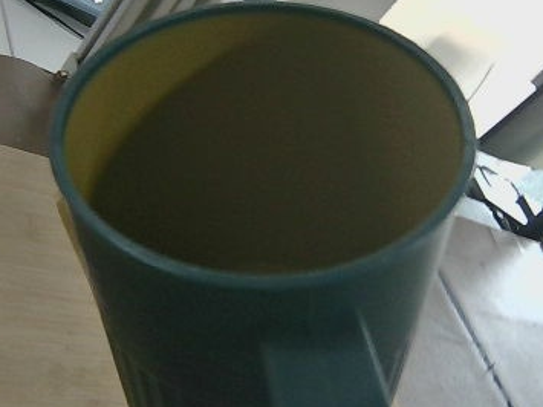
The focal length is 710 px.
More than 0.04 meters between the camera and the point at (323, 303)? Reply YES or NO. YES.
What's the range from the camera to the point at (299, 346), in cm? 9.6 centimeters.
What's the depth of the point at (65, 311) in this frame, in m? 0.384 meters.
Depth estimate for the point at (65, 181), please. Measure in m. 0.109 meters.
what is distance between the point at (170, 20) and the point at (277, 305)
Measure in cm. 7.1 centimeters.
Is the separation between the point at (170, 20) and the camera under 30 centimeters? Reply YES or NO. YES.
